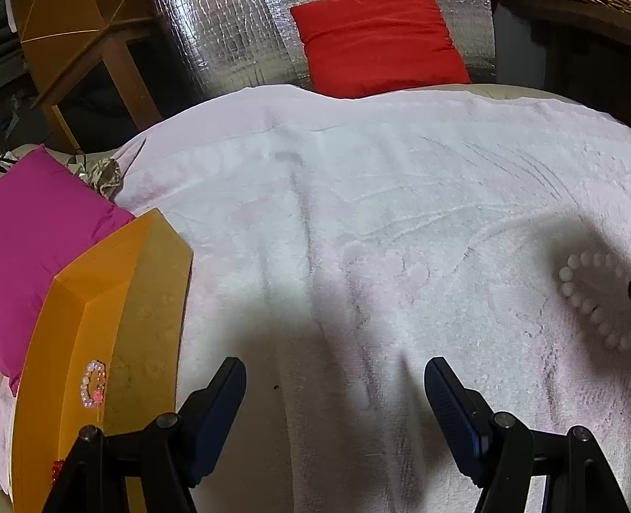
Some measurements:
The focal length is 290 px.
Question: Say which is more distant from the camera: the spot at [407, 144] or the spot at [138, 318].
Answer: spot at [407, 144]

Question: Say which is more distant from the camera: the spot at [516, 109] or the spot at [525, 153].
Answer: spot at [516, 109]

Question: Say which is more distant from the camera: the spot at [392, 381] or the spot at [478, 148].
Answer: spot at [478, 148]

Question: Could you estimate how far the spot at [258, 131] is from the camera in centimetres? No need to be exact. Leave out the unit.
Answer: 45

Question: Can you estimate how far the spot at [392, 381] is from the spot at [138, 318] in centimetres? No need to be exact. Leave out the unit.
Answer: 16

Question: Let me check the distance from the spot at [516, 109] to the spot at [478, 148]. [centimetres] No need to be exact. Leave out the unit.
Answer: 18

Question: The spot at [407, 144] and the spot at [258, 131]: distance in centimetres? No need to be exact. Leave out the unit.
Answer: 26

